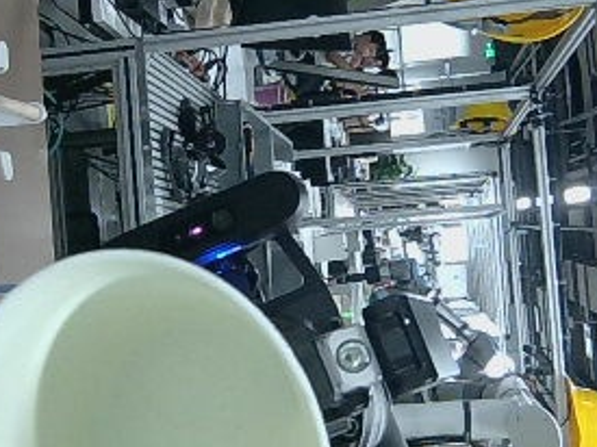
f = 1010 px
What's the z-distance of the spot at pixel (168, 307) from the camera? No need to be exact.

0.26 metres

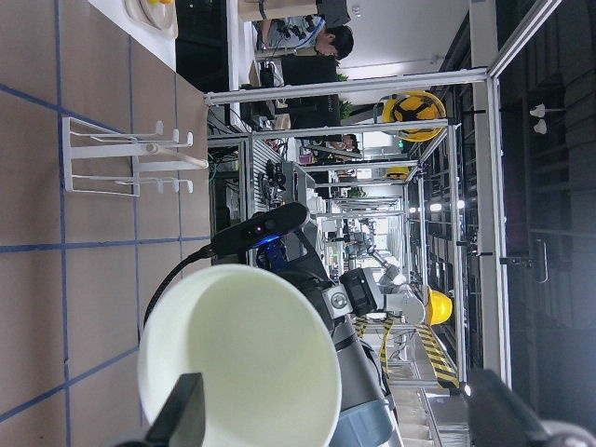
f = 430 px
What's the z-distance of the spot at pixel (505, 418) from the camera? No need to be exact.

0.12 metres

